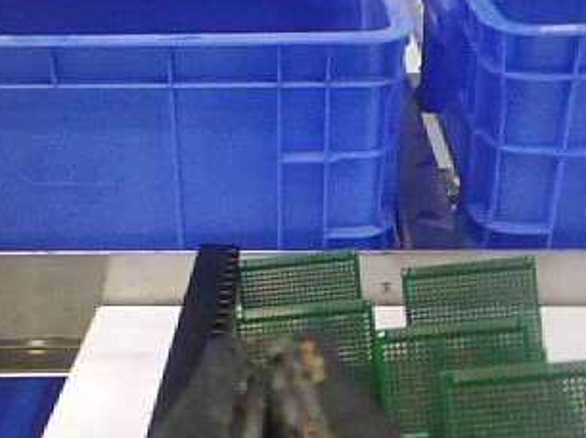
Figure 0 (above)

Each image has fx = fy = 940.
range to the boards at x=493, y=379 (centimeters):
34
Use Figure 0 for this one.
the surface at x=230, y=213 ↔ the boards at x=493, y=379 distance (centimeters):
29
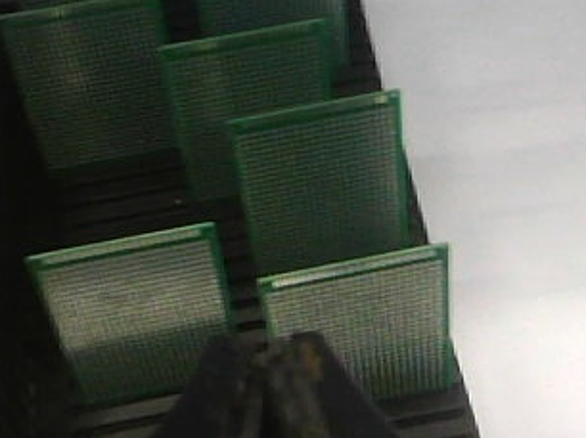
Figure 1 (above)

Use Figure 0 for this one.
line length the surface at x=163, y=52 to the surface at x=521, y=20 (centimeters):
42
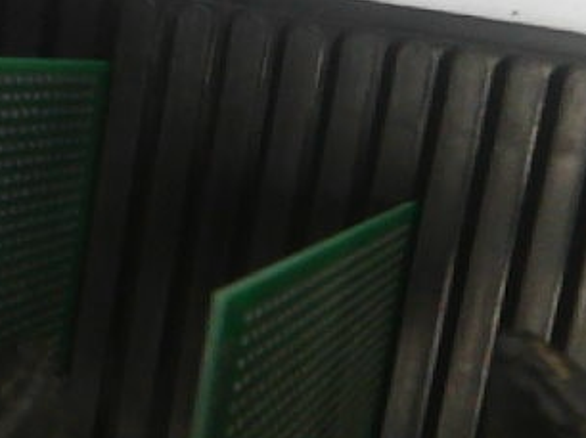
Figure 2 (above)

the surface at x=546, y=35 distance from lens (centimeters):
19
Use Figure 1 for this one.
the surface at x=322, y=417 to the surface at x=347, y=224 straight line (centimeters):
26
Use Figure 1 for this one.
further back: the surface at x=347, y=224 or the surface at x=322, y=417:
surface at x=347, y=224
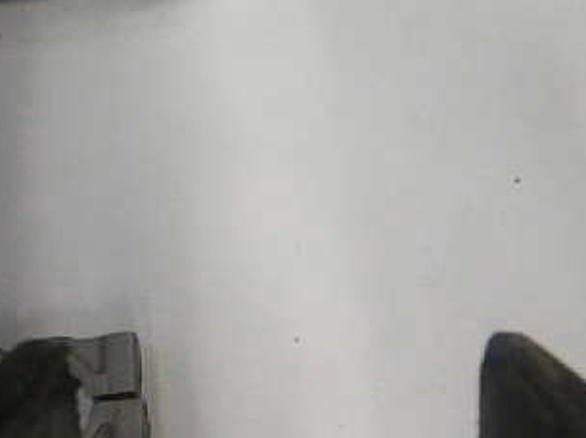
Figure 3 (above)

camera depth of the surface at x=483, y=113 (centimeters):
33
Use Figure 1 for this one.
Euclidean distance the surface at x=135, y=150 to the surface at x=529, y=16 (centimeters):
22
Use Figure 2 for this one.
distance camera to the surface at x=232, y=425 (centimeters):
10
